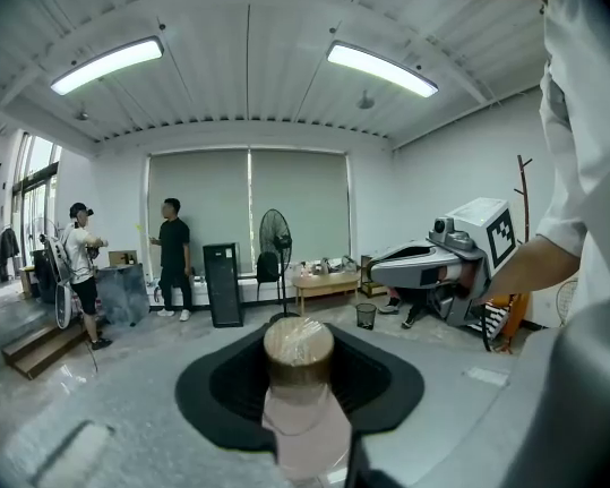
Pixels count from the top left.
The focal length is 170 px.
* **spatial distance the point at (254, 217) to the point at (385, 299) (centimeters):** 236
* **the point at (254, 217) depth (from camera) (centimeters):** 246
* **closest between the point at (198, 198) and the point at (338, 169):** point at (198, 198)
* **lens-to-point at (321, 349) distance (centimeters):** 8
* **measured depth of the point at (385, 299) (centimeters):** 247
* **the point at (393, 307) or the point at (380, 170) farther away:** point at (380, 170)
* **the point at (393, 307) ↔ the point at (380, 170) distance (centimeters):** 222
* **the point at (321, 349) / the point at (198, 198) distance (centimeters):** 276
